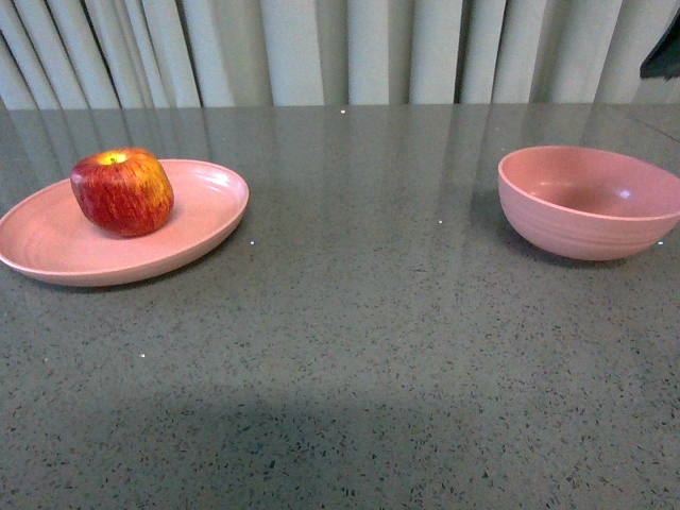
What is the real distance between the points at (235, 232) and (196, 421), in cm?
17.4
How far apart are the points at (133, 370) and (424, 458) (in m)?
0.17
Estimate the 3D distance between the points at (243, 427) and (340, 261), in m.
0.15
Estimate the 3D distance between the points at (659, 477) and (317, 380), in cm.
16.8
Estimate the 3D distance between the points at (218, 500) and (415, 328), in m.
0.15
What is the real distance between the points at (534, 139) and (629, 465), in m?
0.47
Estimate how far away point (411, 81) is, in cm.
69.1
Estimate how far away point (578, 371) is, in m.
0.24
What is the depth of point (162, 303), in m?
0.29
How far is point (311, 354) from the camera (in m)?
0.25
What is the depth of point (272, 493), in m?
0.18
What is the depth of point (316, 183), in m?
0.46
